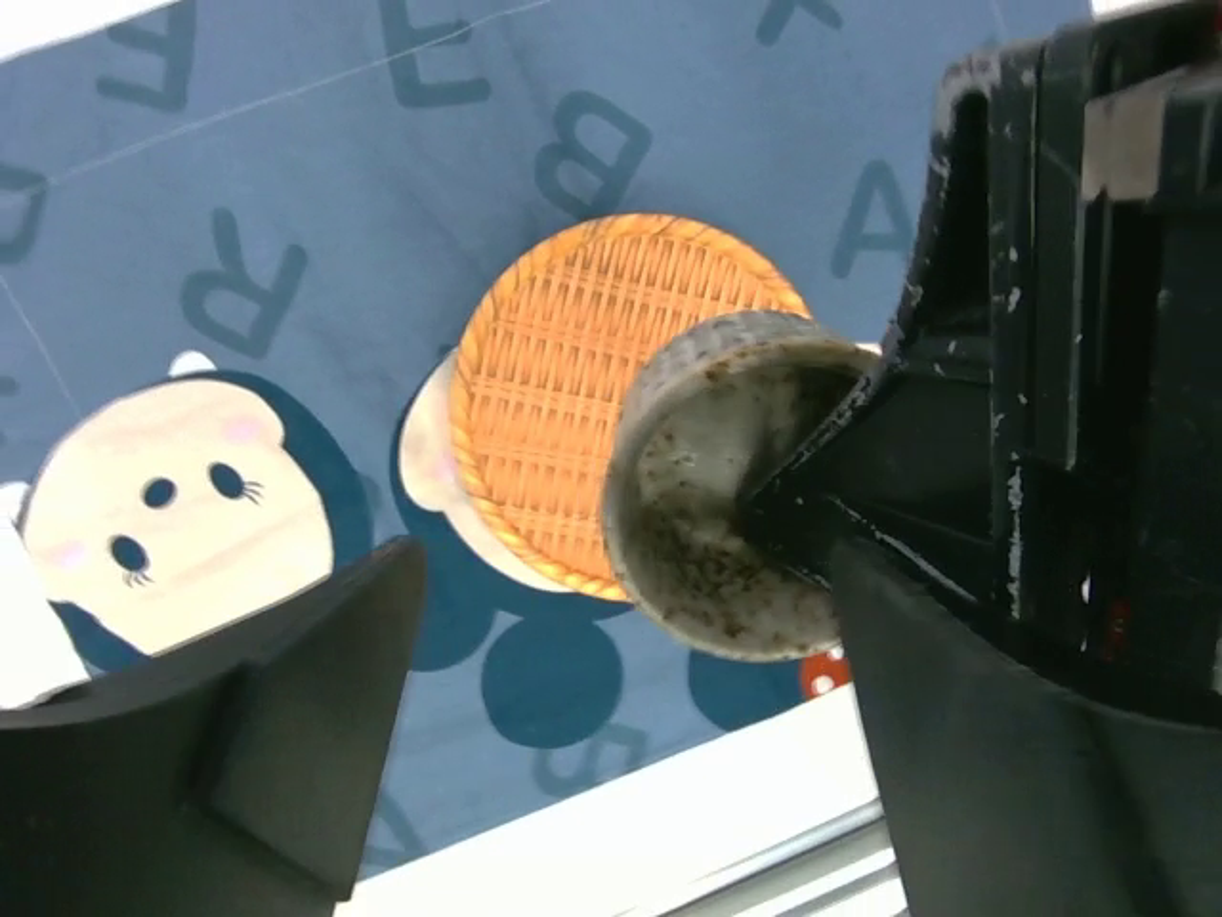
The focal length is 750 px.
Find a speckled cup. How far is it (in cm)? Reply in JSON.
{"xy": [728, 400], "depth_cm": 14.1}
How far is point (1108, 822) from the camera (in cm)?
6.3
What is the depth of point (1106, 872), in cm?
6.6
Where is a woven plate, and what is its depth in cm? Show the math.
Location: (562, 333)
Edges: (499, 535), (696, 222)
Span in pixels = sqrt((696 - 499)**2 + (535 - 222)**2) = 370 px
True span ~ 16.9 cm
Depth = focal length * true span / span in pixels = 750 * 16.9 / 370 = 34.3 cm
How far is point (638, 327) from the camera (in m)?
0.353
